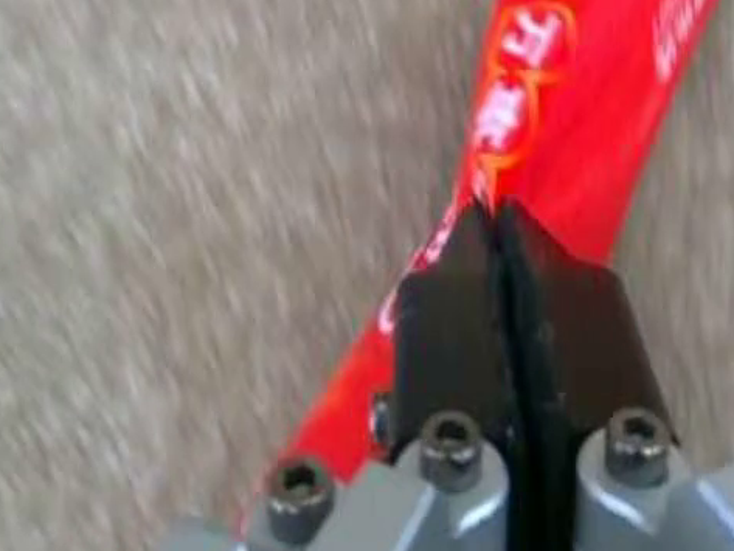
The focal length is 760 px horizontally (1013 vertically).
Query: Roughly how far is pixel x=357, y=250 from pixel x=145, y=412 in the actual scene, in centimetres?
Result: 5.4 centimetres
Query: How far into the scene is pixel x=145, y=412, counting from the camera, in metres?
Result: 0.171 metres
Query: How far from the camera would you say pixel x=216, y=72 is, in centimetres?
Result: 18.4 centimetres
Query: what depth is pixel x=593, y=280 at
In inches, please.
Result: 4.6 inches
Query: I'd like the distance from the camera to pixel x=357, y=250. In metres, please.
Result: 0.172 metres
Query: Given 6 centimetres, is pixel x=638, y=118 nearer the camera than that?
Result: no
